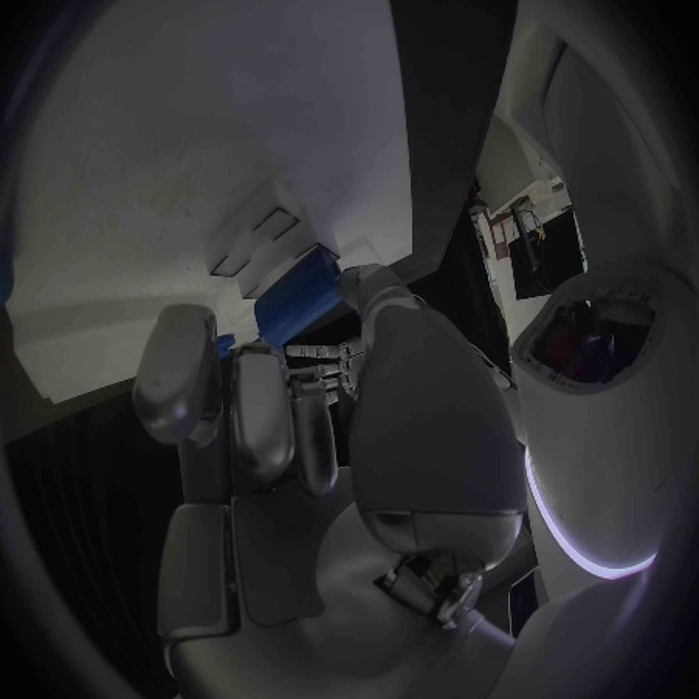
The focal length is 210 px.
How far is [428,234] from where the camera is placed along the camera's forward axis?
0.256 meters

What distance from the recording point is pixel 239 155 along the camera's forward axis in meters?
0.058

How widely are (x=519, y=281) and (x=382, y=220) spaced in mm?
1312

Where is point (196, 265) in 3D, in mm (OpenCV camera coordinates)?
(-92, -41, 101)

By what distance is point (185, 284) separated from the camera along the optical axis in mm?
109

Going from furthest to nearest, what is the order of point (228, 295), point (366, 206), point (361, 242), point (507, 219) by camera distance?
point (507, 219) → point (361, 242) → point (228, 295) → point (366, 206)

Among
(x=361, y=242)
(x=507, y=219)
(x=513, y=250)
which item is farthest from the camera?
(x=507, y=219)

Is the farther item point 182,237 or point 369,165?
point 369,165

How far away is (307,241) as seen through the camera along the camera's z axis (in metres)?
0.112

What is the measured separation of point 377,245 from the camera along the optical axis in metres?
0.217

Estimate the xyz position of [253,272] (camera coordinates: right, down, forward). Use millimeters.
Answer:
(-60, -39, 119)

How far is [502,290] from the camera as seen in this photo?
2.318 meters

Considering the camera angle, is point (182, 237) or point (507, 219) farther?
point (507, 219)

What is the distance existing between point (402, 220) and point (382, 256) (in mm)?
76

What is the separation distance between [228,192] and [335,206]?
0.069 metres

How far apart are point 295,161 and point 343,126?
2.4 cm

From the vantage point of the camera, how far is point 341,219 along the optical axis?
0.138 meters

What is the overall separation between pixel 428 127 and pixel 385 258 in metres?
0.189

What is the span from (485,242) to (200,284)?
9.618 ft

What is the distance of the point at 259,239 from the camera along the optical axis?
9.5 centimetres

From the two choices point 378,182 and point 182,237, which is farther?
point 378,182

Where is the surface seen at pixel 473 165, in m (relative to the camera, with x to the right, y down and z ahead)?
(0.100, -0.116, 0.125)

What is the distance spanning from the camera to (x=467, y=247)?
120.6cm
